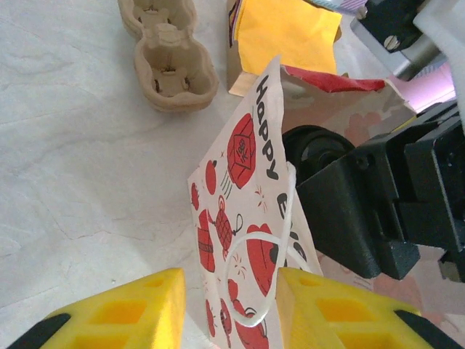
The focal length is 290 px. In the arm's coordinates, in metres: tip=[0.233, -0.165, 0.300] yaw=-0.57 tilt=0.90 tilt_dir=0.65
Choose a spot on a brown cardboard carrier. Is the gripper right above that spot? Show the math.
Brown cardboard carrier: pixel (176, 75)
Going straight down, the gripper lands at: (134, 286)
Gap right in the picture ≈ 0.025 m
Gap up in the picture ≈ 0.289 m
Picture right, in the arm's axes = (cos(yaw), sin(yaw)) = (cos(-0.57), sin(-0.57)) = (0.842, -0.540)
Picture up, in the arm's axes = (-sin(yaw), cos(yaw)) = (0.540, 0.842)
Move = gap right * picture right + gap up * picture up = 0.025 * (0.842, -0.540) + 0.289 * (0.540, 0.842) = (0.177, 0.230) m
Goal = tip + move = (0.233, -0.165) + (0.177, 0.230) = (0.410, 0.065) m
Length of the move = sqrt(0.177^2 + 0.230^2) = 0.290 m
Lined up (within 0.02 m)? 0.290 >= 0.02, so no
